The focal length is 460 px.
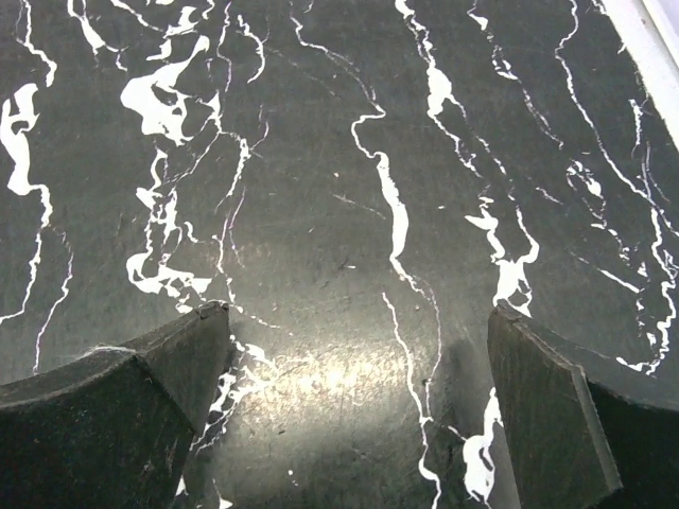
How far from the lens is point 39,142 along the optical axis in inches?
7.60

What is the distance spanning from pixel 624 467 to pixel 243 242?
0.146m

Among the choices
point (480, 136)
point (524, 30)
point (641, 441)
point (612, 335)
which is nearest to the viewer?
point (641, 441)

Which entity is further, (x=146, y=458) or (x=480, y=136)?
(x=480, y=136)

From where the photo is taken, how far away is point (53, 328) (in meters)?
0.167

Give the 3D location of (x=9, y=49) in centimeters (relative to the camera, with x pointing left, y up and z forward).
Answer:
(14.1, 8.8, 20.9)

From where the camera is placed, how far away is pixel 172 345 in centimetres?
11.1

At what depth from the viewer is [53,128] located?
196mm

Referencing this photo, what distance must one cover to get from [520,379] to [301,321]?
84 millimetres

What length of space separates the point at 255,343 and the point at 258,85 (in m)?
0.115

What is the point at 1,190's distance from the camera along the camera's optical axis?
18.5cm

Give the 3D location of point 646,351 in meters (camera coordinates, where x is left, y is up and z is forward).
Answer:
(-0.123, -0.039, 0.173)

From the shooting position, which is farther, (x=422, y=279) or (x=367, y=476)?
(x=422, y=279)

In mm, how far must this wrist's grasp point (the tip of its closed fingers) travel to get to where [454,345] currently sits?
47

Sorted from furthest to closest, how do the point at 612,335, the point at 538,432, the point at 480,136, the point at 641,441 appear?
the point at 480,136, the point at 612,335, the point at 538,432, the point at 641,441

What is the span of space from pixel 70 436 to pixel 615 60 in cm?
27.6

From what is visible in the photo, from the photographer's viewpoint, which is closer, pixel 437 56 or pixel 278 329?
pixel 278 329

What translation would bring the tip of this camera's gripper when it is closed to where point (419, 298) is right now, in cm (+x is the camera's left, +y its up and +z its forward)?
(-2.6, 0.2, 2.8)

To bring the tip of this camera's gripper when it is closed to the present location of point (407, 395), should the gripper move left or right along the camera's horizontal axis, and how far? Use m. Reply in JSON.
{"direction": "right", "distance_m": 0.020}

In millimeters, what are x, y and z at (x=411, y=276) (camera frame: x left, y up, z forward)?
(-28, -9, 180)

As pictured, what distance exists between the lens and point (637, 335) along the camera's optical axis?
175 millimetres

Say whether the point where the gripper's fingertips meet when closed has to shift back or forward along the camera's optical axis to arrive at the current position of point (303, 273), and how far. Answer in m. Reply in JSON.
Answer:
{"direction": "forward", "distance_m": 0.029}

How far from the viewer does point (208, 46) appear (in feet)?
0.710

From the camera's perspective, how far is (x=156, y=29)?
0.218 metres

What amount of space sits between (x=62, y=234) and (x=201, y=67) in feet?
0.304

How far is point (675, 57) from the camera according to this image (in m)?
0.242

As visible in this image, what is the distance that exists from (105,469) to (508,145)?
191mm
